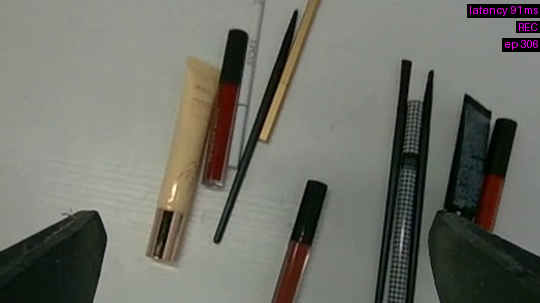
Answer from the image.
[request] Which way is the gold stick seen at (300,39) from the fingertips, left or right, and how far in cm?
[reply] 2.3 cm right
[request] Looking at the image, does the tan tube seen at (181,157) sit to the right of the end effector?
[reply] no
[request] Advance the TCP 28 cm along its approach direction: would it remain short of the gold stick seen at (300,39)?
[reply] no
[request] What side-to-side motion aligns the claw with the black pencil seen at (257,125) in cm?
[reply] 0.4 cm left
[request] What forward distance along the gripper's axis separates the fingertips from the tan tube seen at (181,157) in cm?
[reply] about 12.7 cm
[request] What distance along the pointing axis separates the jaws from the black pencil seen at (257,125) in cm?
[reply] about 15.4 cm
